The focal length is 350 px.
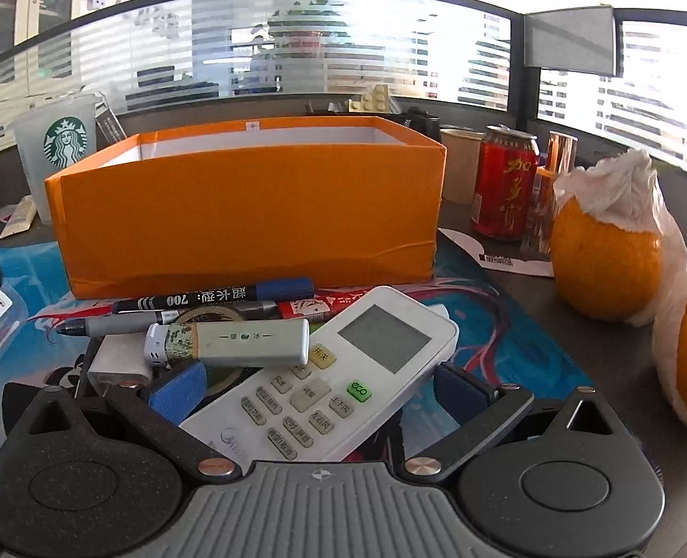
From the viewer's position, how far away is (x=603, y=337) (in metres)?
0.206

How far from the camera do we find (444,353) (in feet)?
0.479

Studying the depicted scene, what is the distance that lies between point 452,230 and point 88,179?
332mm

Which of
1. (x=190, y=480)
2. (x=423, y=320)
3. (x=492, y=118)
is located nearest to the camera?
(x=190, y=480)

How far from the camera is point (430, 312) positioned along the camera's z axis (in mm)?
163

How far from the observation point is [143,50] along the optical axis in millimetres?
430

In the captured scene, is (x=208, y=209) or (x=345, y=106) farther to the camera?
(x=345, y=106)

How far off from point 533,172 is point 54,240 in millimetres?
550

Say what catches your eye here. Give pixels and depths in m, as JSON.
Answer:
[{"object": "grey pen", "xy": [115, 325], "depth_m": 0.165}, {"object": "orange box", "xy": [247, 214], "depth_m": 0.214}, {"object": "white remote control", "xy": [332, 373], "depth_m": 0.143}, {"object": "pale lighter", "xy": [233, 344], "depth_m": 0.147}, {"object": "blue-capped marker", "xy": [219, 296], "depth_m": 0.220}]

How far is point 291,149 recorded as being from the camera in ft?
0.651

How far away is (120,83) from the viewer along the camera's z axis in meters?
0.451

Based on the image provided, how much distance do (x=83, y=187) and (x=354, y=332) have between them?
0.202 m

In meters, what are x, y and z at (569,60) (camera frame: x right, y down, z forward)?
(0.385, -0.359, 0.408)

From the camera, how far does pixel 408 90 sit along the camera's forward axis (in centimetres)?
54.5

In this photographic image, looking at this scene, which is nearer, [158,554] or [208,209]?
[158,554]

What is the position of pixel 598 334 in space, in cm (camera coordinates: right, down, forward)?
(19.2, 4.1, 20.9)

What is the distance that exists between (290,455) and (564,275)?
0.731 feet

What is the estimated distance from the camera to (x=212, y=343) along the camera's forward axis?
0.483 feet
